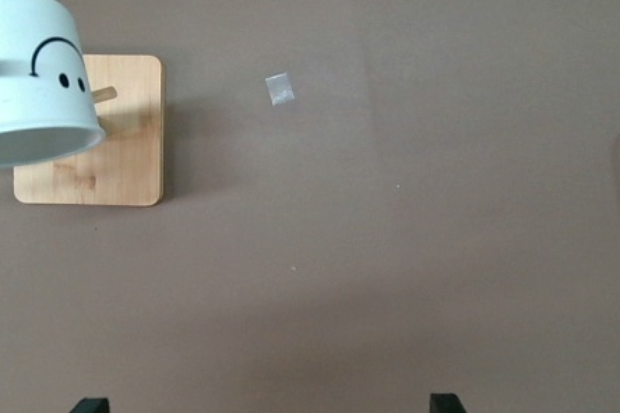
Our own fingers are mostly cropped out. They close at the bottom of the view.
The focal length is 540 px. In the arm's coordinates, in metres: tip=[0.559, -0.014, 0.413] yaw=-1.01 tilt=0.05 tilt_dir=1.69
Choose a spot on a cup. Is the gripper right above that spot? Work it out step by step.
Cup: pixel (10, 94)
Spot straight below the gripper: (316, 235)
Error right in the image: about -0.160 m
Error up in the image: about 0.118 m
Image right, in the arm's axes = (cos(yaw), sin(yaw)) = (cos(-1.01), sin(-1.01)) = (0.532, -0.847)
Image up, in the arm's axes = (-sin(yaw), cos(yaw)) = (0.847, 0.532)
Move = error right * image right + error up * image up = -0.160 * (0.532, -0.847) + 0.118 * (0.847, 0.532) = (0.015, 0.198) m
Target = tip + move = (0.559, -0.014) + (0.015, 0.198) = (0.574, 0.184) m
Length of the move = sqrt(0.015^2 + 0.198^2) = 0.199 m
Lined up (within 0.02 m)? 0.199 >= 0.02, so no
